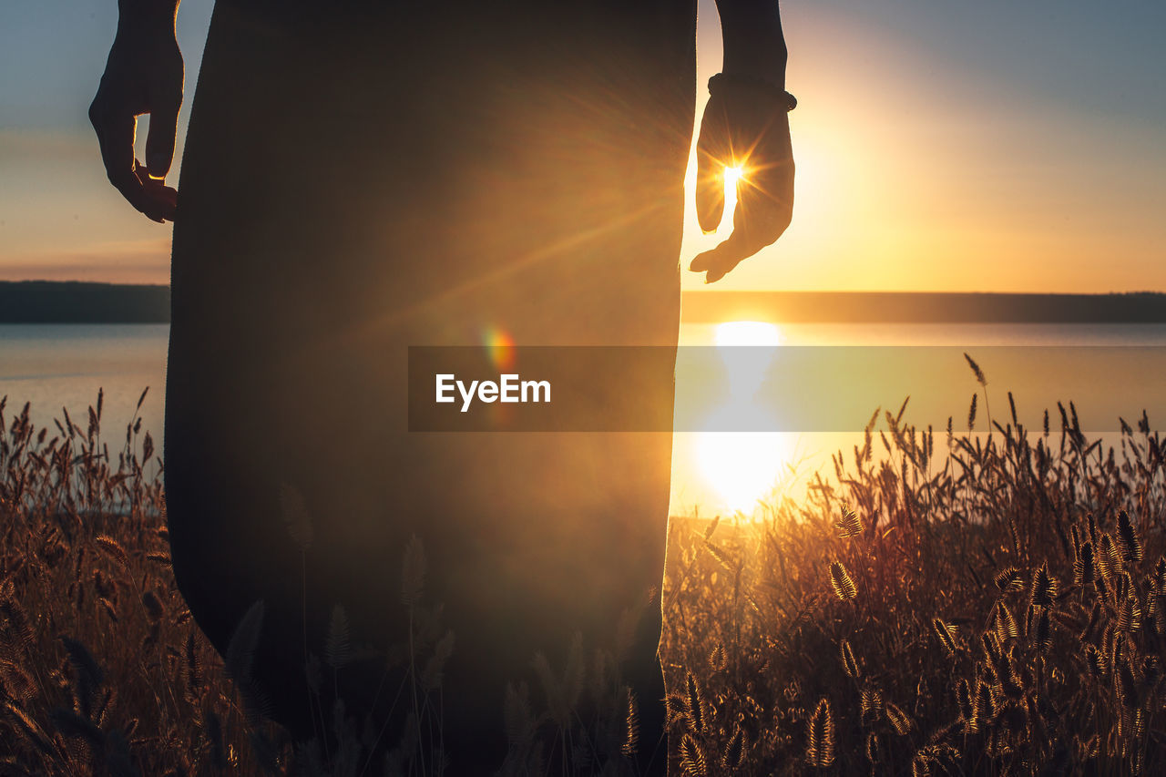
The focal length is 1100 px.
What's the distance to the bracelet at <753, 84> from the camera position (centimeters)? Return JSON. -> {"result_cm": 87.5}
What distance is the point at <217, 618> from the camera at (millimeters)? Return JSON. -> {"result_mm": 734}
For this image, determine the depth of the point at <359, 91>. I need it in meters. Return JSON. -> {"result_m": 0.723}
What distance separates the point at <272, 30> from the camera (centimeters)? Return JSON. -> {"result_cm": 72.6}
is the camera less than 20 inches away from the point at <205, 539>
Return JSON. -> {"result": false}
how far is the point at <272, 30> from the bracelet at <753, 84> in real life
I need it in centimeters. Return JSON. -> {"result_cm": 37.1}
